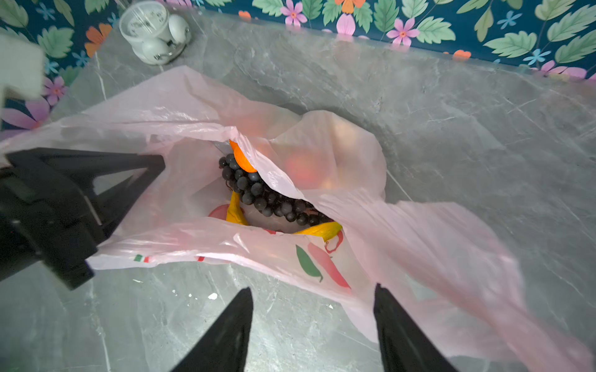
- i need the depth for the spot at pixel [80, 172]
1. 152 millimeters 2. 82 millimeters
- 1
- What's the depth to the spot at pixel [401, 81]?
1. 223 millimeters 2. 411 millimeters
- 2
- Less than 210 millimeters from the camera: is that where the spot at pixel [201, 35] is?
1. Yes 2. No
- 2
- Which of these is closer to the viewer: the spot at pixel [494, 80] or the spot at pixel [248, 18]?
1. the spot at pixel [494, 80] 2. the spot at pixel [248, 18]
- 1
